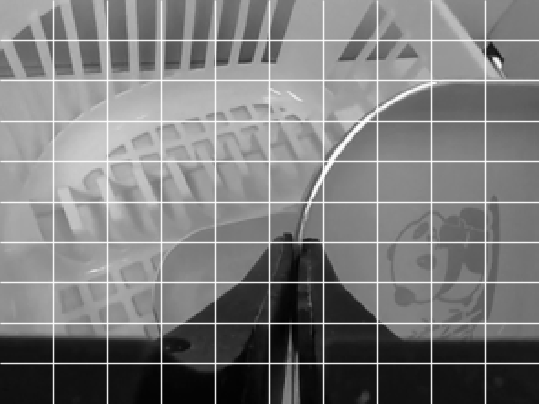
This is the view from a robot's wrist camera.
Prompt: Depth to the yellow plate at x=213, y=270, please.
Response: 339 millimetres

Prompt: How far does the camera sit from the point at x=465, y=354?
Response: 33 millimetres

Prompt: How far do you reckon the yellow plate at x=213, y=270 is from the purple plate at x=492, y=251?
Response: 201 millimetres

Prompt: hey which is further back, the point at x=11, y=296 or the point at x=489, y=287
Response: the point at x=11, y=296

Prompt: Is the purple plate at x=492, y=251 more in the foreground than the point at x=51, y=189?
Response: yes

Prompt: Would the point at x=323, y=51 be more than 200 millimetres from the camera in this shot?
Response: yes

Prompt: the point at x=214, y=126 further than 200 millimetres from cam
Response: yes

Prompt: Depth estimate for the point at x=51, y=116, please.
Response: 387 millimetres

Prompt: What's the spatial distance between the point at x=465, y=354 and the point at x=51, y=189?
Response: 386 millimetres

